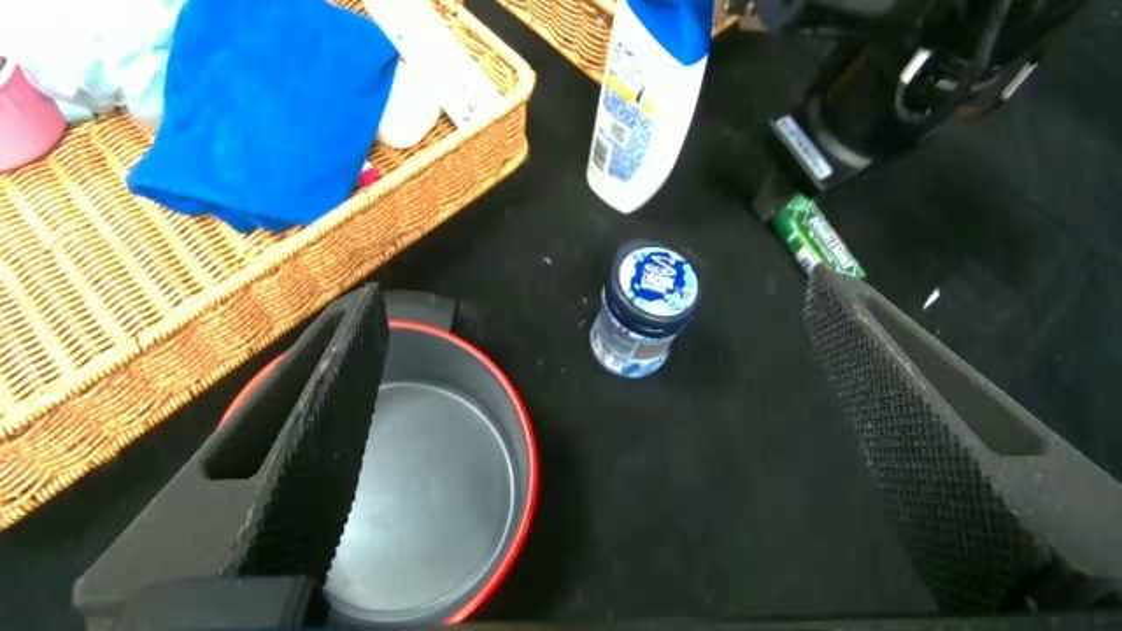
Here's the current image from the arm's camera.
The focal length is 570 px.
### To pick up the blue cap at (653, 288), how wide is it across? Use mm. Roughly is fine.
roughly 45 mm

